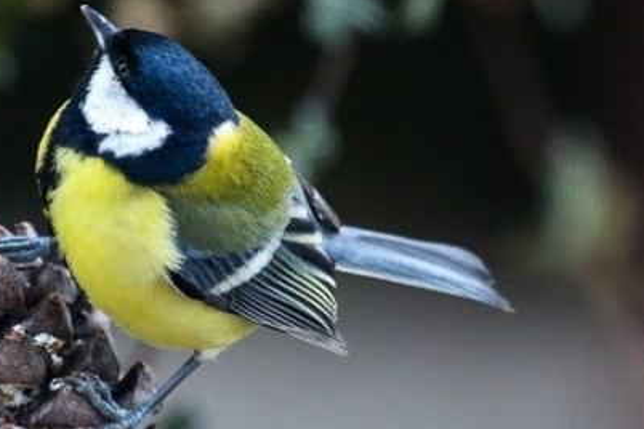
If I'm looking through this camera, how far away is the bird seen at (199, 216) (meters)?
around 0.49 m
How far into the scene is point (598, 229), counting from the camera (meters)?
around 0.71 m
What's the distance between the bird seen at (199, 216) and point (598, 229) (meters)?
around 0.26 m
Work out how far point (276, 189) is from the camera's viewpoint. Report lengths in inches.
around 20 in
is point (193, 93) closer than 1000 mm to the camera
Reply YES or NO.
YES
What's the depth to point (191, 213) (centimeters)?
around 49 cm
